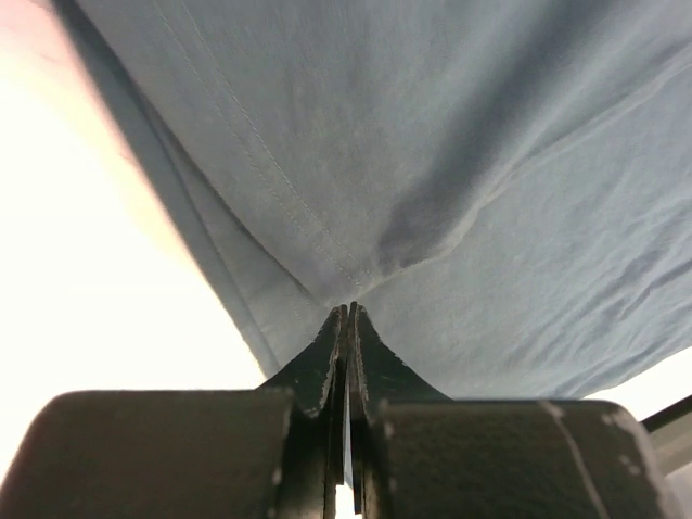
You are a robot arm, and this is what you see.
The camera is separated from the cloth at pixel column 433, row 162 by 16 cm.
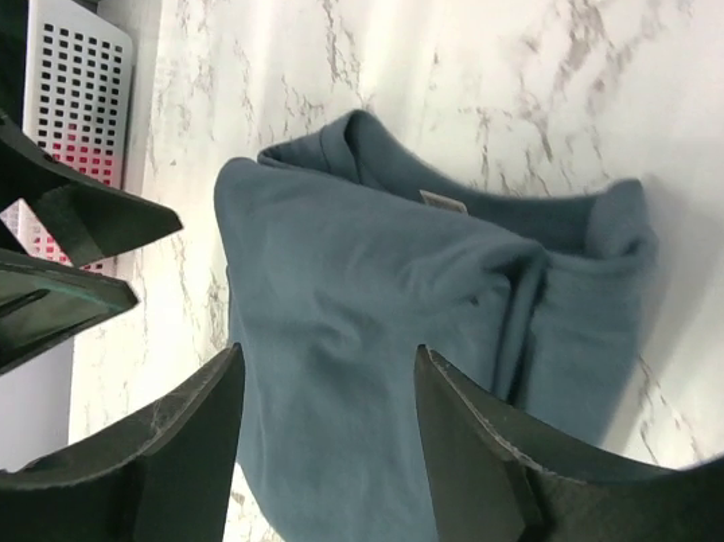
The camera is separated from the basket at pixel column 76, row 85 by 50 cm.
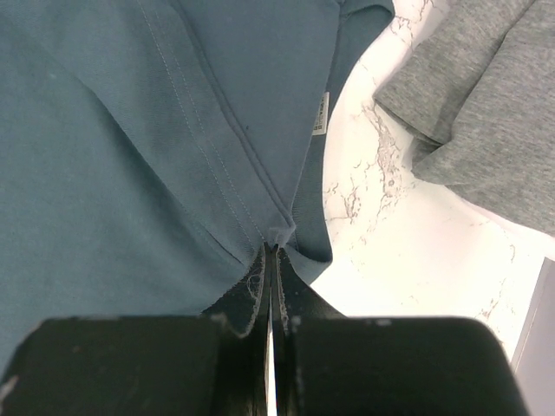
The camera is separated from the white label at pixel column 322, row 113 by 21 cm.
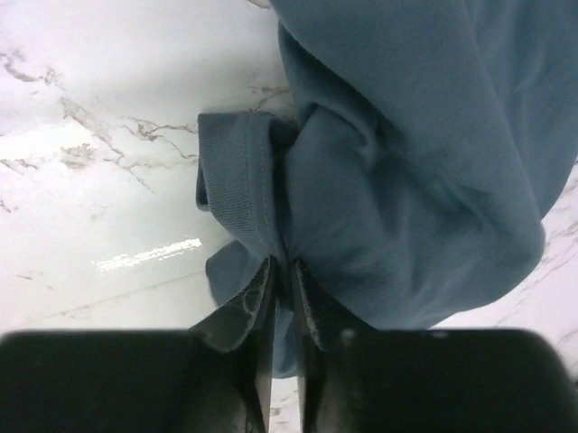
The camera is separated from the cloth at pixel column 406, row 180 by 15 cm.
